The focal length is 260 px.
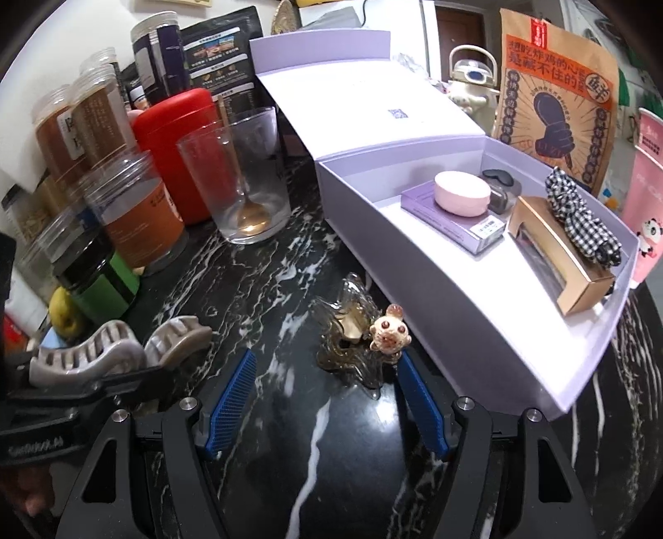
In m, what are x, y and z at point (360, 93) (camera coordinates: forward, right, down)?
(0.228, 0.039, -0.213)

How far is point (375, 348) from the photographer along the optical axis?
116mm

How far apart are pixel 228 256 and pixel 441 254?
17.7cm

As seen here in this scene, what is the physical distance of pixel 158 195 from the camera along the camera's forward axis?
193mm

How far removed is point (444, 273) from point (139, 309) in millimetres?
241

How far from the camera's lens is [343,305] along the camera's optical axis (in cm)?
13.5

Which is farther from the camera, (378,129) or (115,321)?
(378,129)

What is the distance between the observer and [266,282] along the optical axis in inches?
7.39

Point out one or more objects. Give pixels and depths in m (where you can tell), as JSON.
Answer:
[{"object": "bear charm", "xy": [390, 334], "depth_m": 0.110}, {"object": "open lavender box", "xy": [456, 332], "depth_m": 0.098}, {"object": "gold carton", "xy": [555, 257]}, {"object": "pink case", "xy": [462, 193], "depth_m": 0.166}, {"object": "purple packet", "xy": [448, 220], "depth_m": 0.179}, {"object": "checked scrunchie", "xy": [580, 212]}]

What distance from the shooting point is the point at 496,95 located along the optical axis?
295 mm

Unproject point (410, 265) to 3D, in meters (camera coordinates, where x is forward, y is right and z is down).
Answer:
(0.118, 0.041, -0.008)

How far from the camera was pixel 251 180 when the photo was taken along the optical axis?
17.8cm

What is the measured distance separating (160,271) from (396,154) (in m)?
0.255

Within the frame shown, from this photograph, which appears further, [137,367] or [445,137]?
[445,137]

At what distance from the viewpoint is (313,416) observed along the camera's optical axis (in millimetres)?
118

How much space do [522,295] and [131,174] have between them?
1.078 feet

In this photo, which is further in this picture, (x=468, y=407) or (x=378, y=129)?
(x=378, y=129)

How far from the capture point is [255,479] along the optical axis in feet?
0.316
